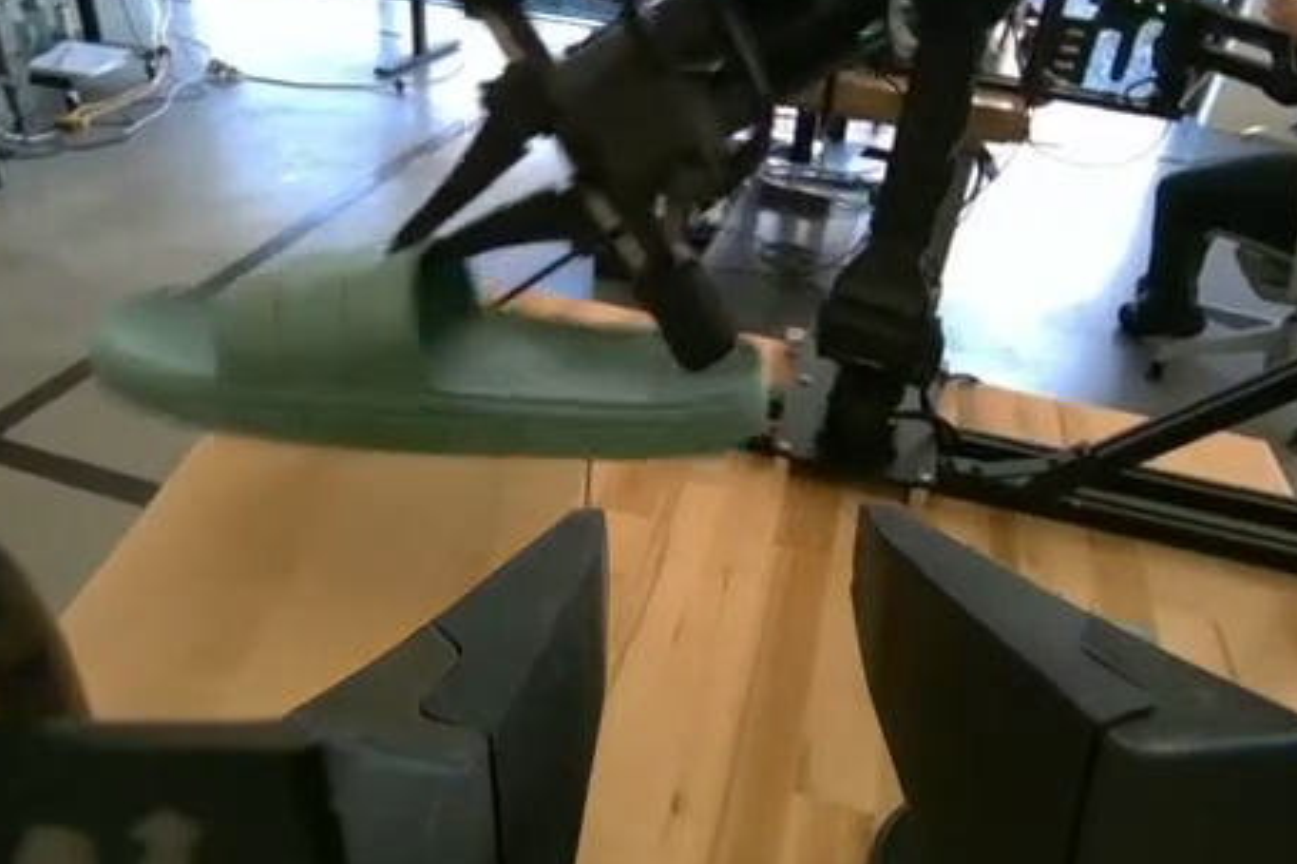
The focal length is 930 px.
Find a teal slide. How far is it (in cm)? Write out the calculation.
Pixel: (346, 352)
Edge pixels: (97, 329), (759, 373)
Span in the image = √((759 - 97)² + (373 - 329)²) = 663 px
True span ≈ 25.5 cm
Depth = focal length × true span / span in the image = 930 × 25.5 / 663 = 35.8 cm
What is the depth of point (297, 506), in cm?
66.1
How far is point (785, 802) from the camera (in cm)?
50.0
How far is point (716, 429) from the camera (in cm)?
35.1
